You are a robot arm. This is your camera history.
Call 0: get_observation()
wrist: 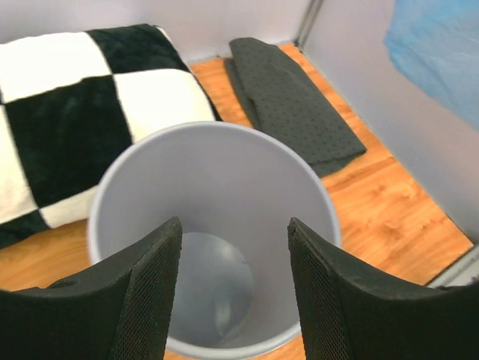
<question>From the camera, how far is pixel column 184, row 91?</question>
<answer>21.2 inches</answer>
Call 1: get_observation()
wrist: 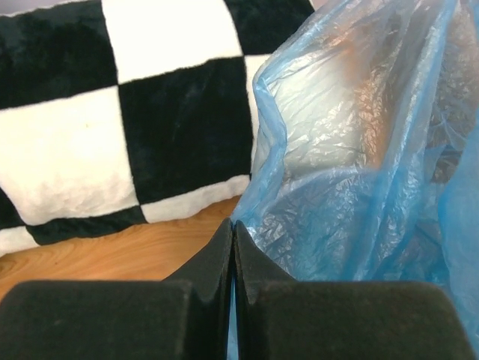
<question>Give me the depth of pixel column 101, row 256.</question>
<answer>18.8 inches</answer>
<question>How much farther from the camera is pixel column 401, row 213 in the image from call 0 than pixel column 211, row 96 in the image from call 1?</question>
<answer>13.4 inches</answer>
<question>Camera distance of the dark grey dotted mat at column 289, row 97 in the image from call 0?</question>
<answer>30.6 inches</answer>
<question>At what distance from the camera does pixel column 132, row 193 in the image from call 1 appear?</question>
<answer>15.3 inches</answer>
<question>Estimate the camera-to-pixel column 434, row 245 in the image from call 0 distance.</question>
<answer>27.0 inches</answer>
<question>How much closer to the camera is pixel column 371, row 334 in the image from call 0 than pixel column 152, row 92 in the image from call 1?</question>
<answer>11.8 inches</answer>
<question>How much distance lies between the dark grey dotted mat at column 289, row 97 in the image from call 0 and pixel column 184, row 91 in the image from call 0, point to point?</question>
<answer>12.6 inches</answer>
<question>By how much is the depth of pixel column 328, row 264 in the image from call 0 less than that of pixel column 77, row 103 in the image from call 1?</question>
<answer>10.0 inches</answer>
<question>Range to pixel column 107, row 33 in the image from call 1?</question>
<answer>14.5 inches</answer>
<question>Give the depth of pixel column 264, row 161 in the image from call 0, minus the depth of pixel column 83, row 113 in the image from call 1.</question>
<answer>2.1 inches</answer>
